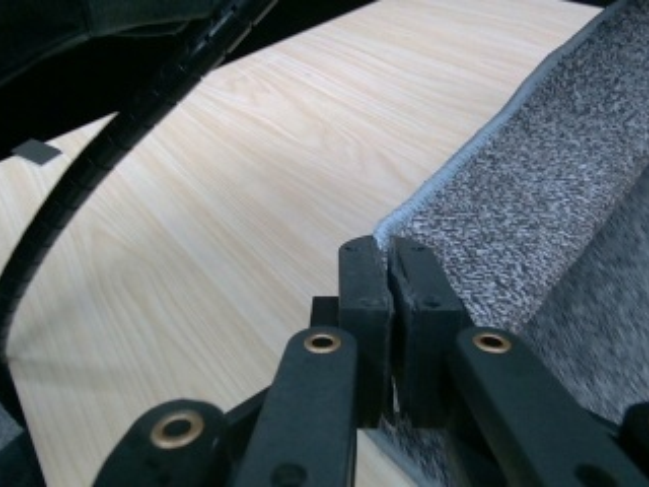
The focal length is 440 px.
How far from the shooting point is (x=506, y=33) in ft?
1.439

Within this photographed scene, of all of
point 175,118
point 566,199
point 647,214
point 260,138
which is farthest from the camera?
point 175,118

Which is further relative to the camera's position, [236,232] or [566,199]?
[236,232]

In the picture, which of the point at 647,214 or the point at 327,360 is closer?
the point at 327,360

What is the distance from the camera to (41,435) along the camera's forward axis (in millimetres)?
207

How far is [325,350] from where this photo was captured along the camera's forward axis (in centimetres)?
7.1

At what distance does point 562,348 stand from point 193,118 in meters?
0.338

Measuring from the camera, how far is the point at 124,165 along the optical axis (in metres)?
0.356

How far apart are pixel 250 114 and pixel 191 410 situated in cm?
35.7

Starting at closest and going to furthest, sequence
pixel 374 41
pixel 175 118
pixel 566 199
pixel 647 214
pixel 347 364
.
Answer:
pixel 347 364, pixel 566 199, pixel 647 214, pixel 175 118, pixel 374 41

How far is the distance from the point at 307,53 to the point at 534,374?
0.454m

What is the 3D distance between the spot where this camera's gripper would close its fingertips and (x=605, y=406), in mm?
139

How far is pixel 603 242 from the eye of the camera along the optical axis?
24.0 centimetres

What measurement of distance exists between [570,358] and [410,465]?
0.090 metres

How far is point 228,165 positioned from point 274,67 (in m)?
0.161

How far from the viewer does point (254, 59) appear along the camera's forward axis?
46.4cm

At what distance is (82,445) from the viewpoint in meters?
0.200

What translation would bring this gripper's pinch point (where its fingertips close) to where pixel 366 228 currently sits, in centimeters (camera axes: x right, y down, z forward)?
(1.3, -1.8, 16.0)

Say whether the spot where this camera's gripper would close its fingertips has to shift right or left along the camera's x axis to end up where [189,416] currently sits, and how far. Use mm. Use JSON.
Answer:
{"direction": "left", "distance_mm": 31}

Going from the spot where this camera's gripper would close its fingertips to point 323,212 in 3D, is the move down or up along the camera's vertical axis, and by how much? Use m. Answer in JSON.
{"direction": "up", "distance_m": 0.029}

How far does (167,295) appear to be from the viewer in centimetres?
25.5

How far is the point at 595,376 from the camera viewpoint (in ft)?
0.622

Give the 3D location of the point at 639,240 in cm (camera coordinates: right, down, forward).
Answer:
(17.7, -0.2, 23.8)

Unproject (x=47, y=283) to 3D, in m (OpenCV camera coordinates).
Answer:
(-0.170, 0.024, 0.276)

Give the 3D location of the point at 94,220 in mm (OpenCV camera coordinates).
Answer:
(-161, -16, 313)

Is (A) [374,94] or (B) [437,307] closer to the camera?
(B) [437,307]

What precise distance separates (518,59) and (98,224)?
1.246 ft
